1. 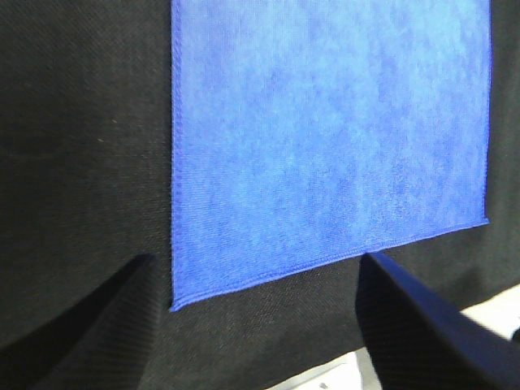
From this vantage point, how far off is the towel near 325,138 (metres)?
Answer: 0.28 metres.
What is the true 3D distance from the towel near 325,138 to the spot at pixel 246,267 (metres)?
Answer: 0.10 metres.
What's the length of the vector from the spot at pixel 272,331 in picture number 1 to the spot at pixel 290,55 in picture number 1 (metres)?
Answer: 0.18 metres.
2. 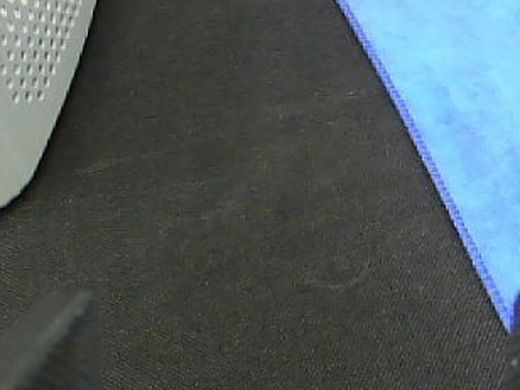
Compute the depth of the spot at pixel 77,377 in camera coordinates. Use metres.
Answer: 0.11 metres.
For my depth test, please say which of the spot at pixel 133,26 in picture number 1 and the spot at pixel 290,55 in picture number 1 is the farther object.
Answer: The spot at pixel 290,55 in picture number 1.
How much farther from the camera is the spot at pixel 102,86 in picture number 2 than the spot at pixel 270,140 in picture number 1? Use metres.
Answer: 0.26 metres.
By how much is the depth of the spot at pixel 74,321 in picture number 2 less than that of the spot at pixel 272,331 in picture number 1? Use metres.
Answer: 0.15 metres.
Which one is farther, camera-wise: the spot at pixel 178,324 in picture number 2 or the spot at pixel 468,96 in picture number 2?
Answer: The spot at pixel 468,96 in picture number 2.
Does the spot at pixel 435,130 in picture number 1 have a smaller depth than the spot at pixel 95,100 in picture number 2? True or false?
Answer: True.
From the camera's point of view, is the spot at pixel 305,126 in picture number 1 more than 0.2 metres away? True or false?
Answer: True.
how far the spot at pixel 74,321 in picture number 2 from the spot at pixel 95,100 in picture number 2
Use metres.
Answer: 0.41 metres.
